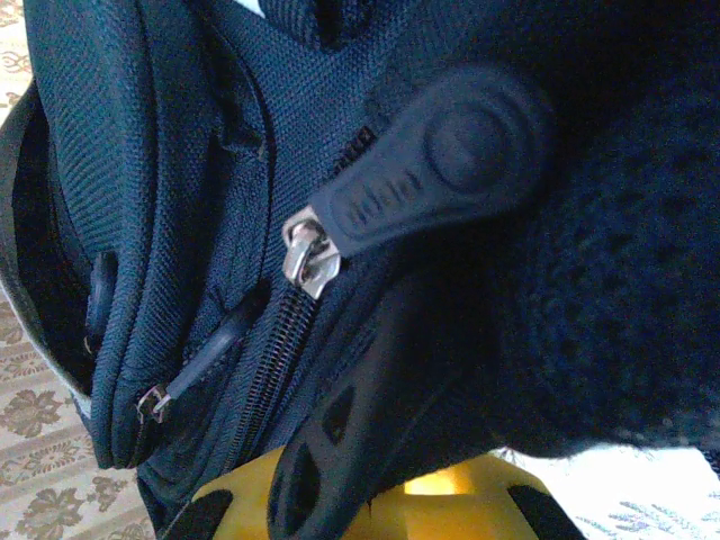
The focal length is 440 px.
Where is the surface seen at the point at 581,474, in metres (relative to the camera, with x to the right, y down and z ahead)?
(0.072, 0.067, 0.143)

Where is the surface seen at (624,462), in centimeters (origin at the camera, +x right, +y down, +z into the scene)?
(7.9, 5.9, 13.1)

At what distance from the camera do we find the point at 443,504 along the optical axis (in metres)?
0.06

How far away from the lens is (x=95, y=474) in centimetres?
62.3

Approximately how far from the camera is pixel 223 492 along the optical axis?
2.47 inches

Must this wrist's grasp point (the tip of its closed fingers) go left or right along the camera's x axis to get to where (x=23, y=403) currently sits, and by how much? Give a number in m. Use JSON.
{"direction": "left", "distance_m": 0.486}

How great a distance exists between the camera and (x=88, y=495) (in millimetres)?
608

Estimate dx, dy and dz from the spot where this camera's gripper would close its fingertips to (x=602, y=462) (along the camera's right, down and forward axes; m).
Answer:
(0.074, 0.025, 0.044)

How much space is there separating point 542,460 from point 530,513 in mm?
112

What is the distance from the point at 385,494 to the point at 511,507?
17mm

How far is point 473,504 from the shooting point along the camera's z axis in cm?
5.9

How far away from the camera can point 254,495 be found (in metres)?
0.06

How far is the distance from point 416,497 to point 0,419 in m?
0.76

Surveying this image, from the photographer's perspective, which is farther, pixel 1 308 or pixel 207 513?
pixel 1 308

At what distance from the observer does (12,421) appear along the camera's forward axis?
605 millimetres

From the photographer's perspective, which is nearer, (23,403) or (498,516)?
(498,516)

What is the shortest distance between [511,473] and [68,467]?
74.2cm

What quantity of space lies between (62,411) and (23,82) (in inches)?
17.75

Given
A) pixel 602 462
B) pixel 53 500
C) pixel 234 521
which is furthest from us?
pixel 53 500

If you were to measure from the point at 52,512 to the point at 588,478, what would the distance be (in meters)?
0.71

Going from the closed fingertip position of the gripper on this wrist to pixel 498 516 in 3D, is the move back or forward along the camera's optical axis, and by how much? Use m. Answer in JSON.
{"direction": "back", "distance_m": 0.037}

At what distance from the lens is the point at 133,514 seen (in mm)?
623

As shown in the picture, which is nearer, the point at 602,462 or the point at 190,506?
the point at 190,506

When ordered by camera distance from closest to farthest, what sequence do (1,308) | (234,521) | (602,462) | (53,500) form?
(234,521) < (602,462) < (53,500) < (1,308)

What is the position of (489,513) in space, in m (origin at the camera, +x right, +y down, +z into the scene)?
(0.017, 0.032, 0.058)

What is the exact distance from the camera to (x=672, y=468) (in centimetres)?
12.1

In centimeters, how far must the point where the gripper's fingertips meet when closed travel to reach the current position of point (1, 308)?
78.7
